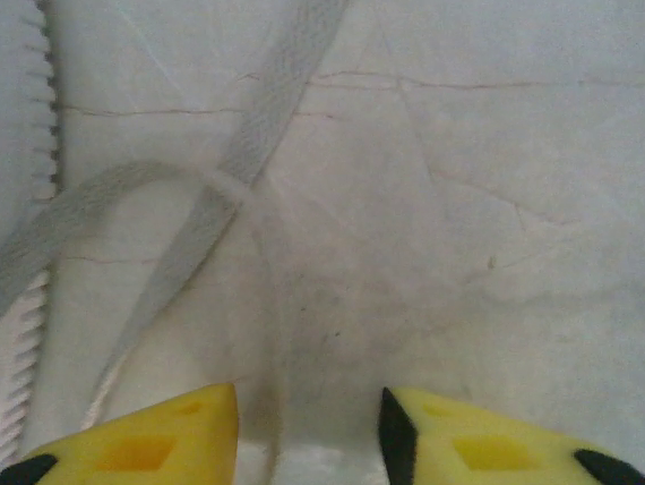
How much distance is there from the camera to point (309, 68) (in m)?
0.085

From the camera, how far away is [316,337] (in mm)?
93

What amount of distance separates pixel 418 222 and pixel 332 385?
38 mm

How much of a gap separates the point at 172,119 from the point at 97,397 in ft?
0.214

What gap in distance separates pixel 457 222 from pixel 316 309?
0.033 meters

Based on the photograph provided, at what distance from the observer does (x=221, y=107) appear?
0.088 metres

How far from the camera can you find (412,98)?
8.4 cm

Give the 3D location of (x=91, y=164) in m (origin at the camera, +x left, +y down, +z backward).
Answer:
(0.049, -0.017, -0.092)

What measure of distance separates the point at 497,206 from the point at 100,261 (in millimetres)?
83

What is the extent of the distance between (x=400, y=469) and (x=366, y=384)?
0.017m

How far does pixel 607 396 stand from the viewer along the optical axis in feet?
0.291

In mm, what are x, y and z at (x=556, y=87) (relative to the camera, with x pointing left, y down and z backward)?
(-42, -28, -81)

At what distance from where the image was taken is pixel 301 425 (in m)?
0.096

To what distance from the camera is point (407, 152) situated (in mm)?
86

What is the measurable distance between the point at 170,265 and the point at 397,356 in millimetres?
51

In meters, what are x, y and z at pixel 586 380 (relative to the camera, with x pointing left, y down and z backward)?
(-0.052, 0.027, -0.088)

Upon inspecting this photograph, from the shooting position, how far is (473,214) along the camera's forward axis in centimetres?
8.6

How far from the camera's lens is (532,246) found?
86 mm
